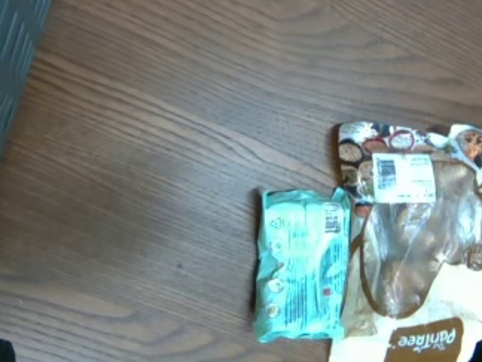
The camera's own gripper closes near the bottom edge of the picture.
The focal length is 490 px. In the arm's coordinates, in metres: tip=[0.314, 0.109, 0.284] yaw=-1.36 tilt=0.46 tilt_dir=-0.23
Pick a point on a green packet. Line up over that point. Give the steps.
Green packet: pixel (305, 218)
Where the gripper would land: (156, 214)
Offset right in the picture ~ 0.114 m
Offset up in the picture ~ -0.001 m
Picture right, in the arm's axes = (cos(yaw), sin(yaw)) = (cos(-1.36), sin(-1.36)) = (0.209, -0.978)
Picture up, in the arm's axes = (-sin(yaw), cos(yaw)) = (0.978, 0.209)
Move = offset right * picture right + offset up * picture up = 0.114 * (0.209, -0.978) + (-0.001) * (0.978, 0.209) = (0.023, -0.112) m
Target = tip + move = (0.314, 0.109) + (0.023, -0.112) = (0.337, -0.003) m
Distance to move = sqrt(0.023**2 + (-0.112)**2) = 0.114 m
Already lined up (within 0.02 m)? 0.114 >= 0.02, so no
